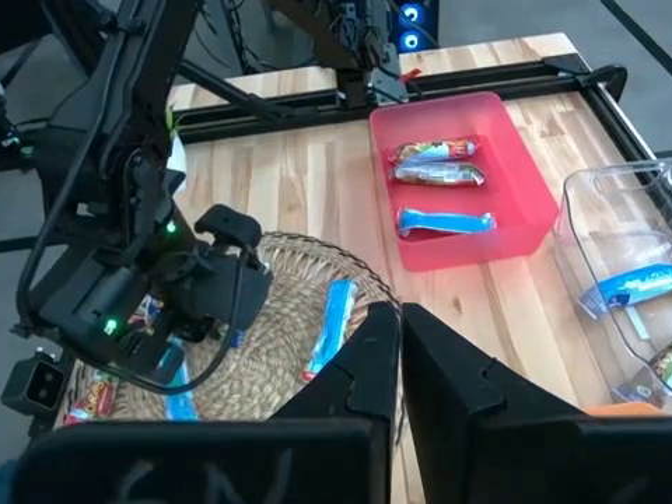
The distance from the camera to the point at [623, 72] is 677 millimeters.
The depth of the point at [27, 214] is 1976 millimeters.
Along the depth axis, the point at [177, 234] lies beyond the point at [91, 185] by 63 millimeters.
